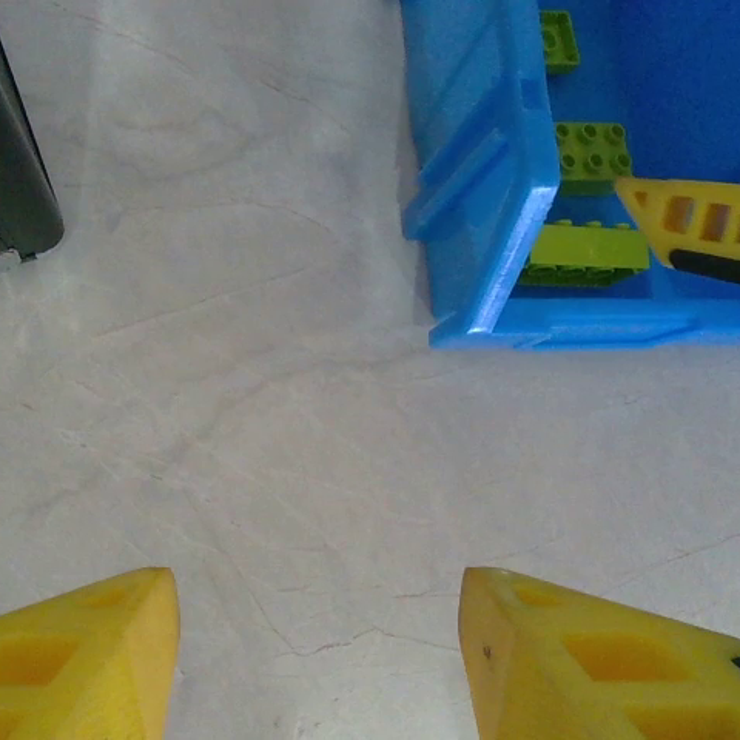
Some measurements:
In the gripper's frame, the green brick at [594, 158] sits relative to its pointing line, up or down, at four centimetres up.
The green brick at [594, 158] lies ahead of the gripper tips, along the gripper axis, by twenty-five centimetres.
From the hand's current position, the green brick at [594, 158] is to the right.
